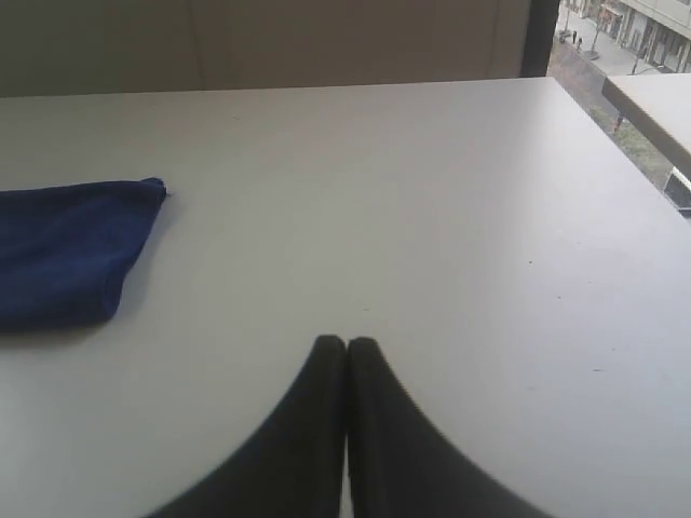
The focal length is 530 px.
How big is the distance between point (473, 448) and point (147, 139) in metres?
0.490

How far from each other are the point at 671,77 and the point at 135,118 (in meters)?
0.709

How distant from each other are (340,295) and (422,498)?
12.29 inches

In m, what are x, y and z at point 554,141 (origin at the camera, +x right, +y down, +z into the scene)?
(0.219, -0.098, 0.558)

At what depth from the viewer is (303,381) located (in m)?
0.094

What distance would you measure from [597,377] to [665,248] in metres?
0.154

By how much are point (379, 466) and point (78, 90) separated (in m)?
0.815

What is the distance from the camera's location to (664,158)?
0.596 m

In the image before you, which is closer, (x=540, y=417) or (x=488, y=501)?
(x=488, y=501)

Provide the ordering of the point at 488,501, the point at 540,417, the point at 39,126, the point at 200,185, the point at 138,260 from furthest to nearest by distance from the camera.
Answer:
1. the point at 39,126
2. the point at 200,185
3. the point at 138,260
4. the point at 540,417
5. the point at 488,501

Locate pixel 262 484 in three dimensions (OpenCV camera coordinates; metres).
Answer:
(-0.010, 0.030, 0.065)

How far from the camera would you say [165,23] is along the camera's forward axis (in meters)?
0.706

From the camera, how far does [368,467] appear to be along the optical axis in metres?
0.071

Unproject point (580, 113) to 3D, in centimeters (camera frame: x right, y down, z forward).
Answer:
(26.9, -13.9, 61.2)

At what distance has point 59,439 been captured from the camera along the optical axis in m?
0.287

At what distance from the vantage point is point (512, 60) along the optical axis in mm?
770

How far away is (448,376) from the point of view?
31.2cm

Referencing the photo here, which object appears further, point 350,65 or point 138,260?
point 350,65

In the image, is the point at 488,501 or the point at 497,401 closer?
the point at 488,501

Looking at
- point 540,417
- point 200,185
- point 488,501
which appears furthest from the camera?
point 200,185

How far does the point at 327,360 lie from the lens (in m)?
0.102

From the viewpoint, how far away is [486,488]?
66 millimetres

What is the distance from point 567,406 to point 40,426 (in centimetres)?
28.8
